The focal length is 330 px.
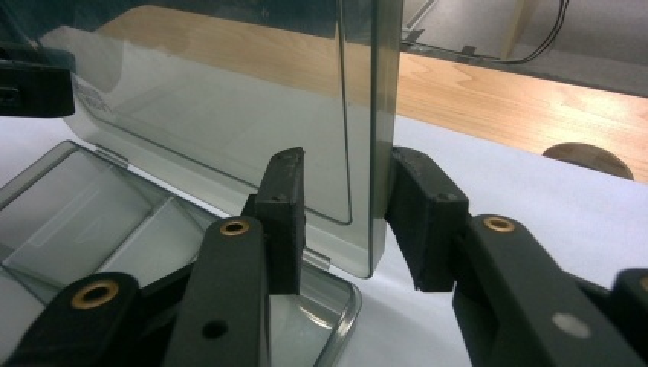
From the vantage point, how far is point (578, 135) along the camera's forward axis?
22.0cm

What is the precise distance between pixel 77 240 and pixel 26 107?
6.8 cm

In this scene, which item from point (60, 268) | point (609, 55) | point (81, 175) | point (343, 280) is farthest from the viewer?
point (609, 55)

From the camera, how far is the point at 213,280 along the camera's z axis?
59mm

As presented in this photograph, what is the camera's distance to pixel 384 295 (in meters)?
0.16

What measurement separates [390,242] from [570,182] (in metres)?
0.10

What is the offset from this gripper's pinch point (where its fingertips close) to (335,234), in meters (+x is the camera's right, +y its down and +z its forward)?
(-0.004, 0.010, 0.007)

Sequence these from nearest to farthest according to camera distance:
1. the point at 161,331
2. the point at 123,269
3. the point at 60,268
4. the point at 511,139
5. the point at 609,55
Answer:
1. the point at 161,331
2. the point at 123,269
3. the point at 60,268
4. the point at 511,139
5. the point at 609,55

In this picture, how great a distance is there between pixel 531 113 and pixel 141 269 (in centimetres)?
26.5

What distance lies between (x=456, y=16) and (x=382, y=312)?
5.798ft

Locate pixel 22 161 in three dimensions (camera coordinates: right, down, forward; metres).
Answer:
(-0.237, -0.018, 0.259)

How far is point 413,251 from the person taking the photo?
0.09 m

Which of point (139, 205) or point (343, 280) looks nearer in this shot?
point (343, 280)

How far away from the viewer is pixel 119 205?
186mm

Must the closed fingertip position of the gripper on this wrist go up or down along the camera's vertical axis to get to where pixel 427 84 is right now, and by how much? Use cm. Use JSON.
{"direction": "up", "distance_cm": 9.0}

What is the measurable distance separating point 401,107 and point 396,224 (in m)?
0.18

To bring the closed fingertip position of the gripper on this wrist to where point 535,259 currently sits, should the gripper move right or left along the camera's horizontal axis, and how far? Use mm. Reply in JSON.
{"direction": "right", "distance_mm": 32}

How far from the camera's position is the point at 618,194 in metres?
0.17

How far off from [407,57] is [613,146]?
167 millimetres

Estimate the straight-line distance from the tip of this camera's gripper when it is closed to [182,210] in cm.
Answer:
9.2

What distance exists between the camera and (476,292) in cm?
7.2

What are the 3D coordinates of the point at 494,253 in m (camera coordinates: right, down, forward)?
(0.033, 0.013, 0.064)

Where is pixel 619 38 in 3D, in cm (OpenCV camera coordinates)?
(102.7, -50.3, 114.1)

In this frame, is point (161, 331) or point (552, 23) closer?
point (161, 331)

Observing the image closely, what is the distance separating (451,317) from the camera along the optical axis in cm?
14.6

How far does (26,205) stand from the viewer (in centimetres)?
18.1

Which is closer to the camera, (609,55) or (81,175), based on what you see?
(81,175)
